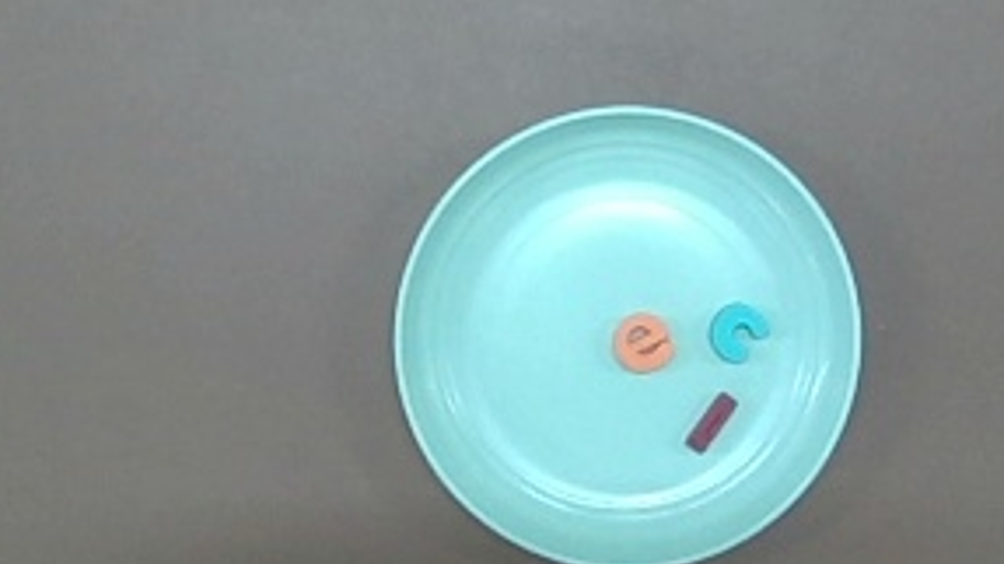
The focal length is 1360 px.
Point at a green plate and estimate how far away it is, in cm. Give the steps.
Location: (599, 218)
Endpoints: (397, 338), (858, 338)
Size in the image = 858 - 397 = 461 px
Actual size ≈ 19.6 cm
Depth = focal length * actual size / size in the image = 1360 * 19.6 / 461 = 57.8 cm
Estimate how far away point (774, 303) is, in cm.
59.2
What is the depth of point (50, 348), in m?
0.60
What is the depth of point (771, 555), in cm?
60.6
